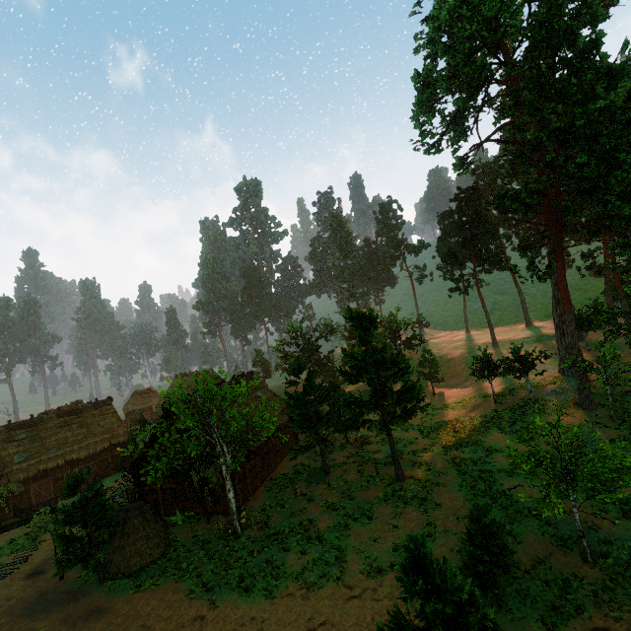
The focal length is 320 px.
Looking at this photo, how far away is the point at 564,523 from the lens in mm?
13984

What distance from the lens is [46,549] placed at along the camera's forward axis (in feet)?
72.0

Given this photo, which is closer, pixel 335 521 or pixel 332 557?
pixel 332 557

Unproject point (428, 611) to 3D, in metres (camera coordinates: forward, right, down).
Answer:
(5.02, 1.79, 4.71)

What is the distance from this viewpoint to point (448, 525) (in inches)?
613

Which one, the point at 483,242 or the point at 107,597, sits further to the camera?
the point at 483,242

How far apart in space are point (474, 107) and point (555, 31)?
497 inches

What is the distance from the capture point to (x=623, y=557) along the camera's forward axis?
1169cm

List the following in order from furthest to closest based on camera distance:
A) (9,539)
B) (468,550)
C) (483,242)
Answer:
(483,242) → (9,539) → (468,550)

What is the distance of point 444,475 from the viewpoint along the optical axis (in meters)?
19.4

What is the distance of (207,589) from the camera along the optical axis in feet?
50.3

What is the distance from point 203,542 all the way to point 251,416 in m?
9.62

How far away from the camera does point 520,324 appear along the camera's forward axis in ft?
191

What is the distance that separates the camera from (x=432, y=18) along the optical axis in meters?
25.8

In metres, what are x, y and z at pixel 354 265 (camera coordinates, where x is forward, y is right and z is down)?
(74.88, 9.24, -11.82)

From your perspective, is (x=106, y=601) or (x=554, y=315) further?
(x=554, y=315)

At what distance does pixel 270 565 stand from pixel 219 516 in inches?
273

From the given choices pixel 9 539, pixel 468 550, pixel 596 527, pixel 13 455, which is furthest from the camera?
pixel 13 455

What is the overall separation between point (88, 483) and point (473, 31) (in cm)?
5345

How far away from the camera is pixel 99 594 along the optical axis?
16.4 m

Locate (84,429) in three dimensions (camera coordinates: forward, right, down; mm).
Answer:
(34562, -25328, 12475)

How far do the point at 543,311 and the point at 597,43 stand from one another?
165ft

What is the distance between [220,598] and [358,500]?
880 cm
